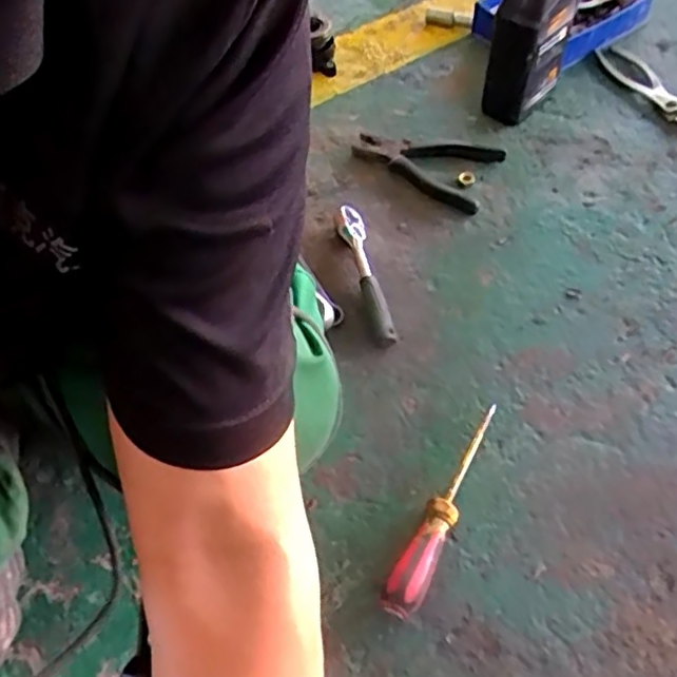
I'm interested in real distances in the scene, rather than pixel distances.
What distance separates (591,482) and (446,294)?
9.67 inches

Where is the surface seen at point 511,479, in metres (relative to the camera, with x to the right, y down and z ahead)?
(0.162, 0.131, 0.618)

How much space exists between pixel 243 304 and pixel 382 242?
0.549 m

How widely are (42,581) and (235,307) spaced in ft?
1.551

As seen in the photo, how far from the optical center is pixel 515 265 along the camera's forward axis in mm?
751

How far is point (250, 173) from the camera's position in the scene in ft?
0.750

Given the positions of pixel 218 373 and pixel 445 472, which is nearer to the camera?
pixel 218 373

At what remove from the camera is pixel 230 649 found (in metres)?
0.287

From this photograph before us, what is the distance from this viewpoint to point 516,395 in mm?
670

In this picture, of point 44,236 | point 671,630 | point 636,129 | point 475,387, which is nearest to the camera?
point 44,236

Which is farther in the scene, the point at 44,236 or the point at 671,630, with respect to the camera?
the point at 671,630

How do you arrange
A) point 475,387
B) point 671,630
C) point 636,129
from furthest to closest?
1. point 636,129
2. point 475,387
3. point 671,630

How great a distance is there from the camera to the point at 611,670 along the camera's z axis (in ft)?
1.747

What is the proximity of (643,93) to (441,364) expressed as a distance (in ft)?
1.596

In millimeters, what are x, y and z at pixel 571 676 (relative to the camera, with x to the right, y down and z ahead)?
(187, 272, 533)

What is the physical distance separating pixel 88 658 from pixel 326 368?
374 mm

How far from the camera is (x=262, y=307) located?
0.843 ft

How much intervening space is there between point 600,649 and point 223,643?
0.384 metres

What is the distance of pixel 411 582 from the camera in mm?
548

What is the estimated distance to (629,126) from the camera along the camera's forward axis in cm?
85.4

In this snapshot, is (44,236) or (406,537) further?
(406,537)

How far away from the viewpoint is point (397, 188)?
0.825 meters

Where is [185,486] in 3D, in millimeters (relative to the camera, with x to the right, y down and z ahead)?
(-63, 61, 270)
